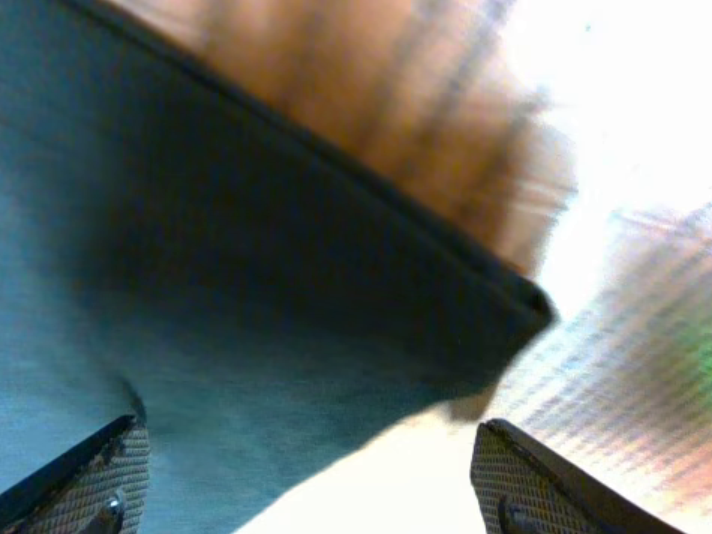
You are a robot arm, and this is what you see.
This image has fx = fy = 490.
How far from the camera would you say point 379,300 is, in cm? Number only.
Answer:
8.3
From the camera's viewpoint, is point 17,104 closer in than point 649,314? (yes/no)
Answer:
yes
How far into the scene is point 51,422, counting from the camera, in cm? Number only.
Answer:
10.6
Does point 137,486 appear closer to the camera than point 429,105 in this picture? (yes/no)
Answer:
no
